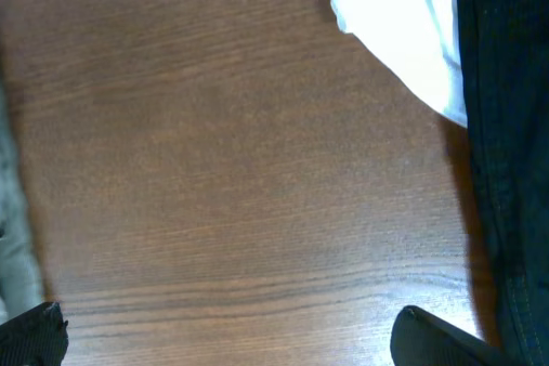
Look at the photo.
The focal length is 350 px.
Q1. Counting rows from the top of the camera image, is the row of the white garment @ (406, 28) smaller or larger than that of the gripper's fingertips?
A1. smaller

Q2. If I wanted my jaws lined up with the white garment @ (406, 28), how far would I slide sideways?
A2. right by 0.115 meters

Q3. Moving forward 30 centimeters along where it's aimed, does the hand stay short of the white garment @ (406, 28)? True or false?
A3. false

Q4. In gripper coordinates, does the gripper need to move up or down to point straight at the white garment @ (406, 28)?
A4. up

